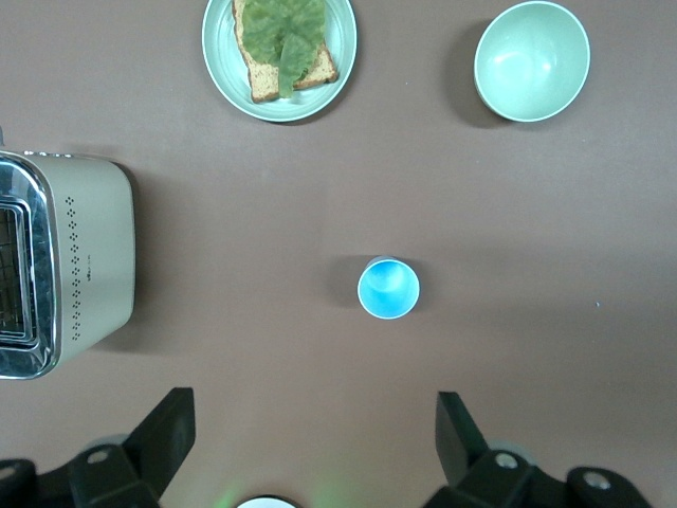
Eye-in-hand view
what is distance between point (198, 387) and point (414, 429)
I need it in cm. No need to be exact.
Around 35cm.

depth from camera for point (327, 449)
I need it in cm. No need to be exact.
Around 66cm.

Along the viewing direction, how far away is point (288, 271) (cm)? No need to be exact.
Around 60cm.

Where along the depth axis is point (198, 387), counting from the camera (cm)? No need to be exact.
Around 64cm.

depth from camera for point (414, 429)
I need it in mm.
Around 642mm.

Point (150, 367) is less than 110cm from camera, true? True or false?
True.

